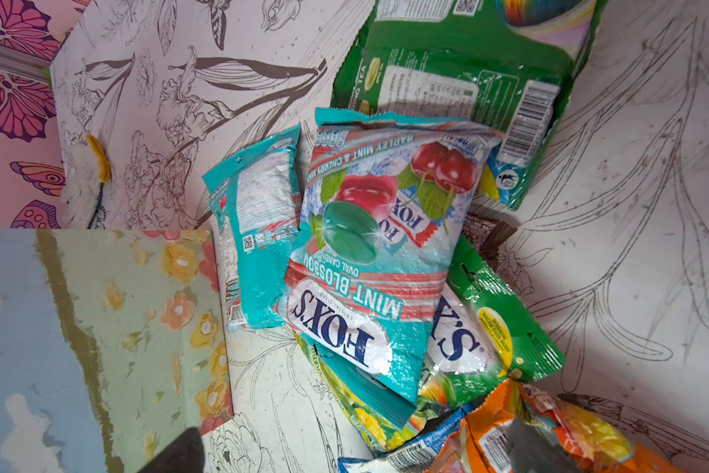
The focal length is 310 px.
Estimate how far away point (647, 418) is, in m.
0.163
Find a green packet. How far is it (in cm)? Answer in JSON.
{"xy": [487, 62], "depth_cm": 15.9}
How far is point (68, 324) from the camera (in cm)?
23.5
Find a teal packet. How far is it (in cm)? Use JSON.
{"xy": [251, 182], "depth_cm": 27.4}
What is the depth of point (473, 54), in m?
0.162
